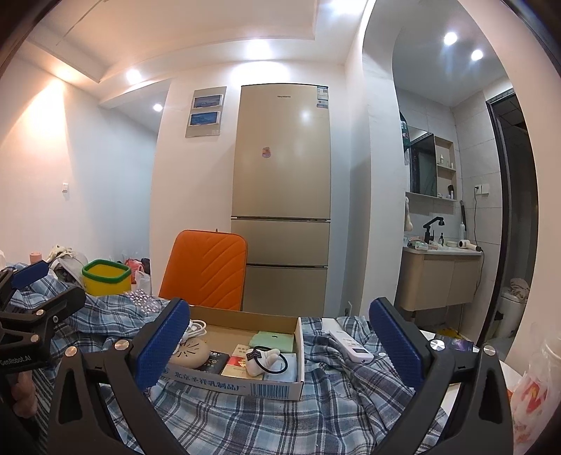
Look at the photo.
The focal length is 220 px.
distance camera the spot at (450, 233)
roughly 1508 millimeters
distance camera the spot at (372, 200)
roughly 1141 millimeters
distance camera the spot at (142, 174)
roughly 2860 millimeters
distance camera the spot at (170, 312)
roughly 91 millimeters
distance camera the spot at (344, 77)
roughly 1478 millimeters
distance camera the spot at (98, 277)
roughly 364 millimeters
